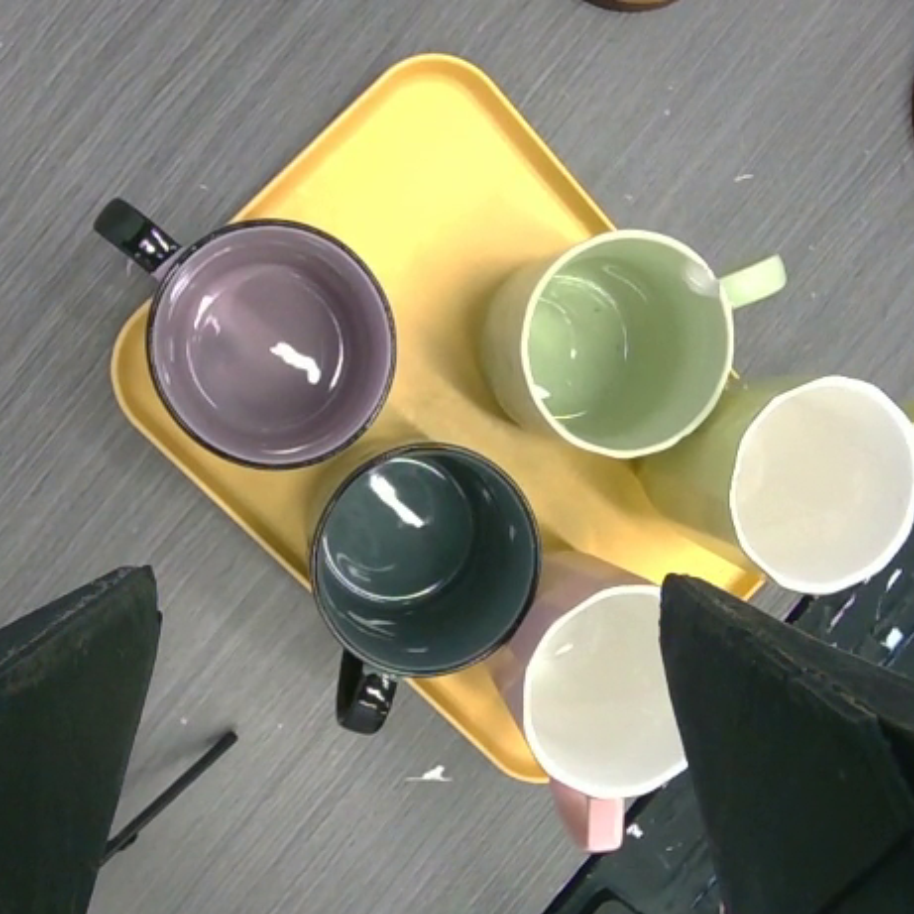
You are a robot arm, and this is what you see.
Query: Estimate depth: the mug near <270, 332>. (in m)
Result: About 0.353 metres
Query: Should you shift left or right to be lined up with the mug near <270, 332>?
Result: Left
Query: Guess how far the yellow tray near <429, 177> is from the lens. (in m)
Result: About 0.397 metres
